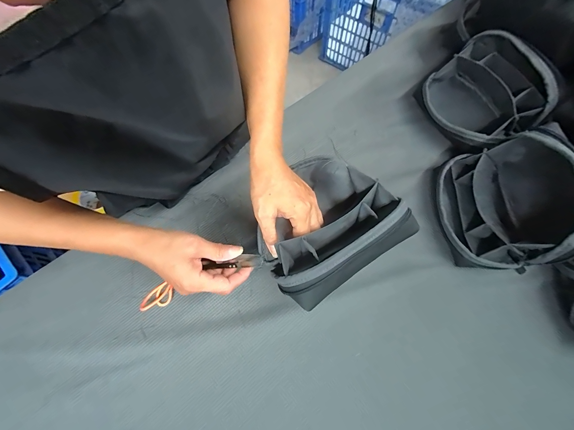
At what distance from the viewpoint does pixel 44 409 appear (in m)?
0.297

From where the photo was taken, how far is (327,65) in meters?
1.882

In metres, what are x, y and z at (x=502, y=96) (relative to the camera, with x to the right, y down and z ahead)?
(0.341, -0.189, 0.384)

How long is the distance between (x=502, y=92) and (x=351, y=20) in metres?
1.554

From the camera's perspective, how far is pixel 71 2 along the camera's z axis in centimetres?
9.4

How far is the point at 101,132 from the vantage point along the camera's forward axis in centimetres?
17.1

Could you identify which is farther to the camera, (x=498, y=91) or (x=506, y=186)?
(x=498, y=91)

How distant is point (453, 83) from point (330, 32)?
5.291 ft

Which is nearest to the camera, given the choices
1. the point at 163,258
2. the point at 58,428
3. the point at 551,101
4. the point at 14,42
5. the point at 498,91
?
the point at 14,42

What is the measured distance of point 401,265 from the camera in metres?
0.363

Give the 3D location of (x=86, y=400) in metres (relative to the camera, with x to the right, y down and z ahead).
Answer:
(-0.250, 0.232, 0.302)

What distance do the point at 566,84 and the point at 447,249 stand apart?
280 millimetres

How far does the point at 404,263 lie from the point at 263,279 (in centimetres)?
21.1

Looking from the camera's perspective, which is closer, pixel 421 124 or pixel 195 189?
pixel 195 189

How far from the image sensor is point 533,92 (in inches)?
13.78

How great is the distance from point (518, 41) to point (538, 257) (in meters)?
0.317

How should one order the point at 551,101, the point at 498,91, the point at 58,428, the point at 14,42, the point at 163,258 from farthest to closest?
1. the point at 498,91
2. the point at 551,101
3. the point at 58,428
4. the point at 163,258
5. the point at 14,42

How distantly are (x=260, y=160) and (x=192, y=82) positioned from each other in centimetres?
11.0

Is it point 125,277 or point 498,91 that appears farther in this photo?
point 498,91

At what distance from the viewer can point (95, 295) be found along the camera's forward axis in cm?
33.8

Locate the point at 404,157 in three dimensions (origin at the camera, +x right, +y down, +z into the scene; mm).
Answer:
(199, -96, 408)

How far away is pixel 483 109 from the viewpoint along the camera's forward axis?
0.413m

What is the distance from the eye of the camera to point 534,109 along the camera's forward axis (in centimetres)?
34.3
